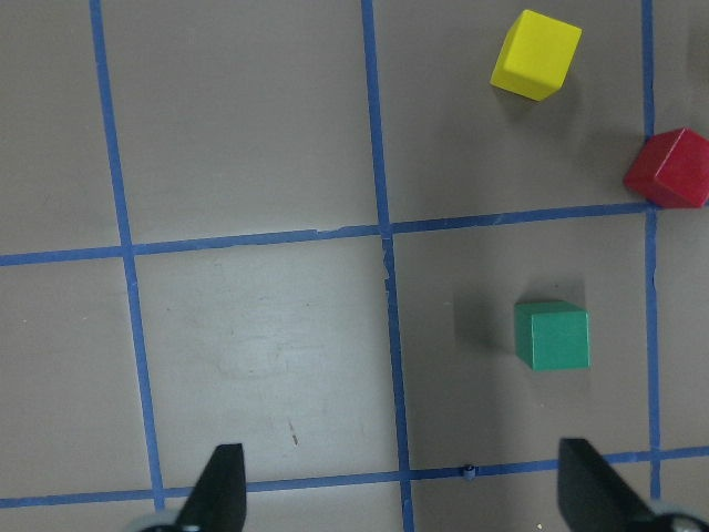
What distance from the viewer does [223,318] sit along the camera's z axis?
48.1 centimetres

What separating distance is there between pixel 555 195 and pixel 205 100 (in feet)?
1.048

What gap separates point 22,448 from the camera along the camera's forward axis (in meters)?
0.503

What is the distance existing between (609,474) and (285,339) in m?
0.389

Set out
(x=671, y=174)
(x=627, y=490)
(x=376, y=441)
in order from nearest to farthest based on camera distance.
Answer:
(x=627, y=490), (x=671, y=174), (x=376, y=441)

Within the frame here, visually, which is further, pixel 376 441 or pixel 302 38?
pixel 376 441

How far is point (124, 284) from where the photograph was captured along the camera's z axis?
1.565ft

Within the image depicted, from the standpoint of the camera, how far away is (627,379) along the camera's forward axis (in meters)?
0.486

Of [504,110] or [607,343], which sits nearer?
[504,110]

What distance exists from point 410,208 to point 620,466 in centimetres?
32.1

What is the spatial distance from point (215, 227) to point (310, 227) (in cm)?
8.6

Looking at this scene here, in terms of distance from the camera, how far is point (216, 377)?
489mm

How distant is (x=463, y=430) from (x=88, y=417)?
0.361 meters

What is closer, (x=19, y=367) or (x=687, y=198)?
(x=687, y=198)

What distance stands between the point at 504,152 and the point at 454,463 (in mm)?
296

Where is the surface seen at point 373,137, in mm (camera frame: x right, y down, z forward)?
(9, -111, 455)

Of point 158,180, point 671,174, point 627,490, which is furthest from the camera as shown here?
point 158,180

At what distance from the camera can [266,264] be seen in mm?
473

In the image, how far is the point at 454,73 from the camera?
446 millimetres

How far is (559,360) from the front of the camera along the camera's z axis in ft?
1.421

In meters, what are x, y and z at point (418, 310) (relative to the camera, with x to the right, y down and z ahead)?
(0.050, 0.043, 0.479)

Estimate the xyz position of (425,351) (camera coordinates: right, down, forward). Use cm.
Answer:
(5.8, 8.2, 48.4)

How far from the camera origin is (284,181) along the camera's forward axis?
0.462 meters
